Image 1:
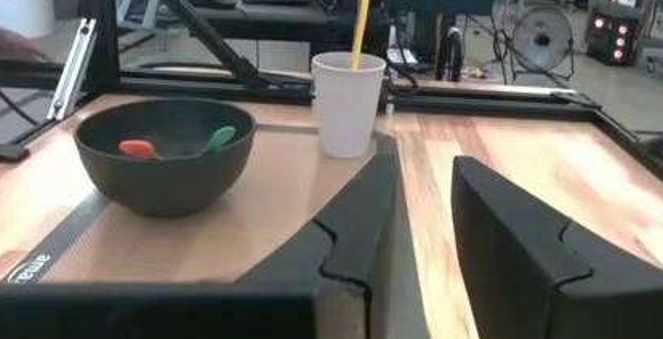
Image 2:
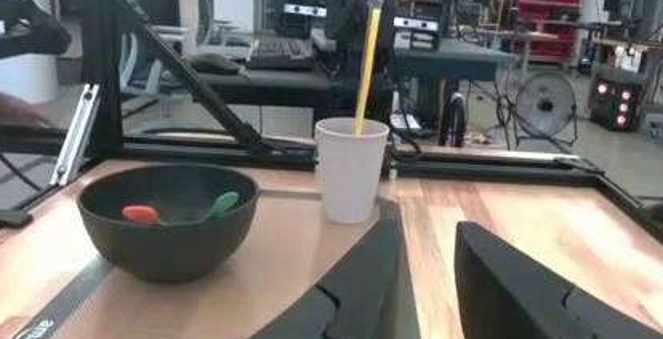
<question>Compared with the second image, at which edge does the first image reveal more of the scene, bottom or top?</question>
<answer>bottom</answer>
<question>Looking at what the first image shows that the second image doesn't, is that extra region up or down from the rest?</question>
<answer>down</answer>
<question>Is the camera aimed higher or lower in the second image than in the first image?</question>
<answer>higher</answer>
